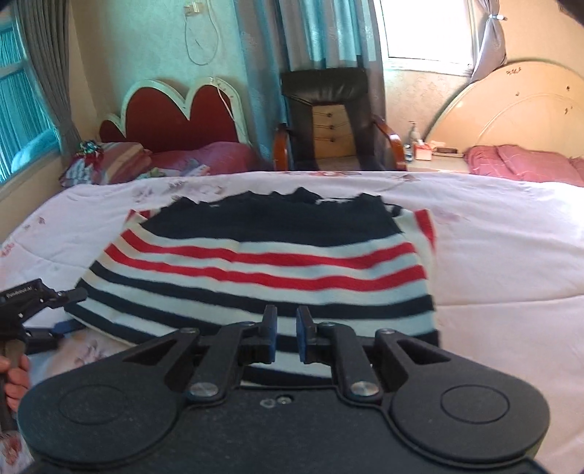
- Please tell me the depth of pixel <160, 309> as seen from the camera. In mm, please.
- Approx. 270 mm
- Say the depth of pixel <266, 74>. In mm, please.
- Approx. 1286 mm
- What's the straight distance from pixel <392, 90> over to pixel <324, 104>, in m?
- Approx. 0.459 m
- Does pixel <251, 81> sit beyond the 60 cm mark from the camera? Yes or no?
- Yes
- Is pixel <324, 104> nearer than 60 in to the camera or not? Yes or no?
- Yes
